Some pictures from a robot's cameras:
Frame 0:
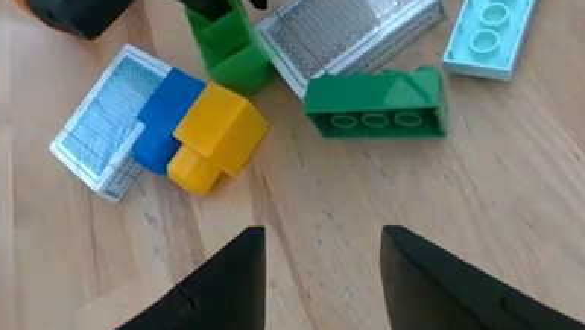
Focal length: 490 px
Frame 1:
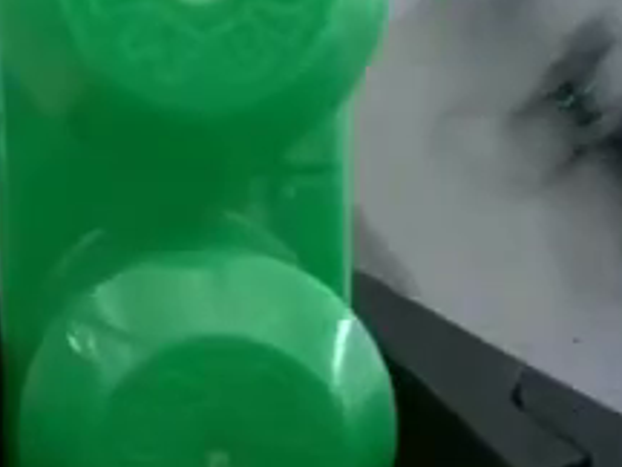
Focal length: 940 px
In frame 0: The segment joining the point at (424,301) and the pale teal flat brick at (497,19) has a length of 20cm.
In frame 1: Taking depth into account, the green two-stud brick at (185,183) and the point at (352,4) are 2cm apart.
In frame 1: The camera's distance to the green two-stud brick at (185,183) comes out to 8cm.
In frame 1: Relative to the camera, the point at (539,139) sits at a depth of 228cm.
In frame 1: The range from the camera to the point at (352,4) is 7cm.
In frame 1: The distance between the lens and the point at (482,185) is 207cm.
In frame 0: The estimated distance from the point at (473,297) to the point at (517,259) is 15cm.
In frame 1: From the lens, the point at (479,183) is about 207cm away.
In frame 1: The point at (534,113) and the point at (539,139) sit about 8cm from each other.
